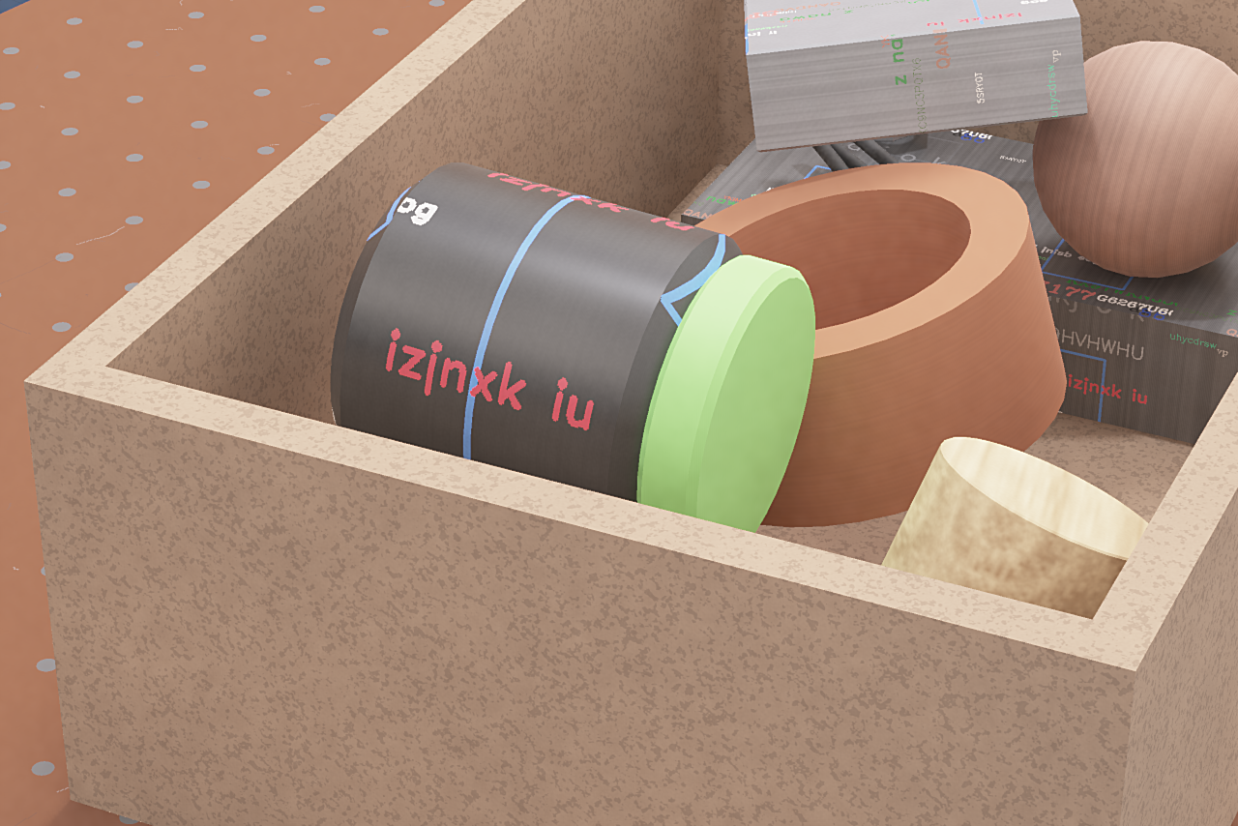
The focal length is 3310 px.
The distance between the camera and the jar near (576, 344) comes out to 75.0 cm.
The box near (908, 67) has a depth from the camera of 88.6 cm.
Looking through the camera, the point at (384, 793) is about 76.0 cm away.
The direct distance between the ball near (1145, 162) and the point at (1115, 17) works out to 10.8 cm.
